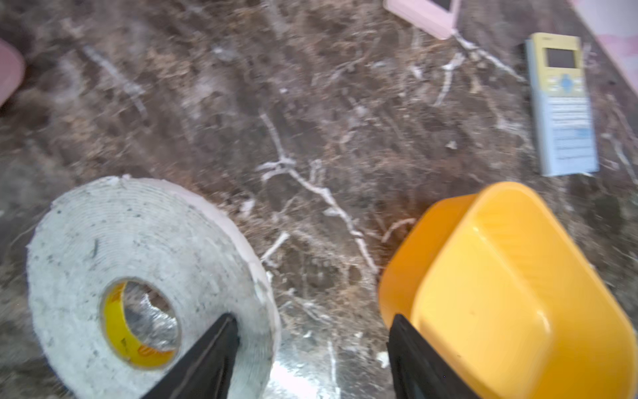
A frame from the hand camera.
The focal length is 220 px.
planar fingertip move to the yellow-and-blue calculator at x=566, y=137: right: 30 centimetres, up: 3 centimetres
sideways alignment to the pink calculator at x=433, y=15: right: 12 centimetres
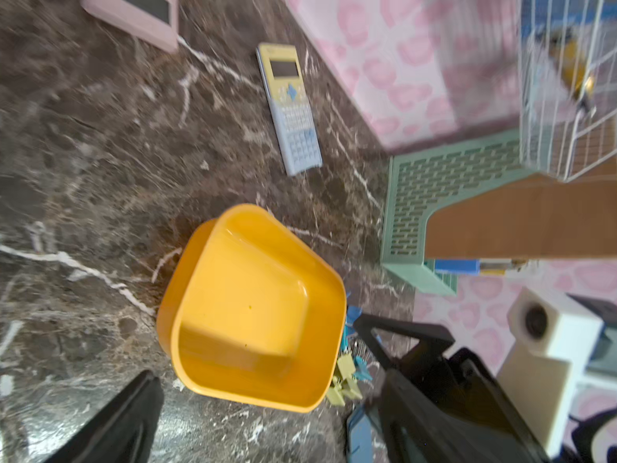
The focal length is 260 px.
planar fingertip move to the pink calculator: left: 11 centimetres, up: 15 centimetres
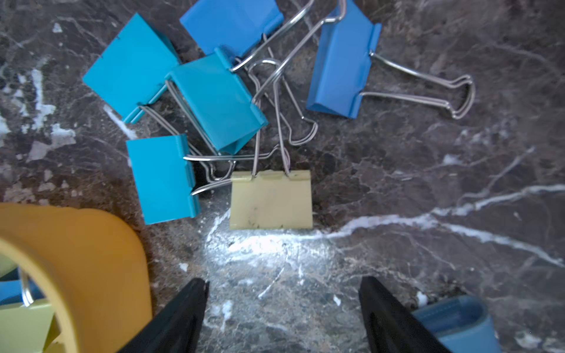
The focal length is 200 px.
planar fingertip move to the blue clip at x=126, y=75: left: 9 centimetres, up: 9 centimetres
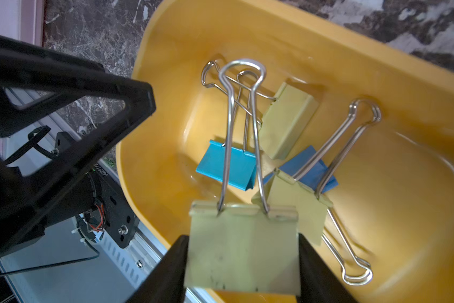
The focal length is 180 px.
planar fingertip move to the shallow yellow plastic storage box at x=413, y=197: right: 12 centimetres, up: 0 centimetres
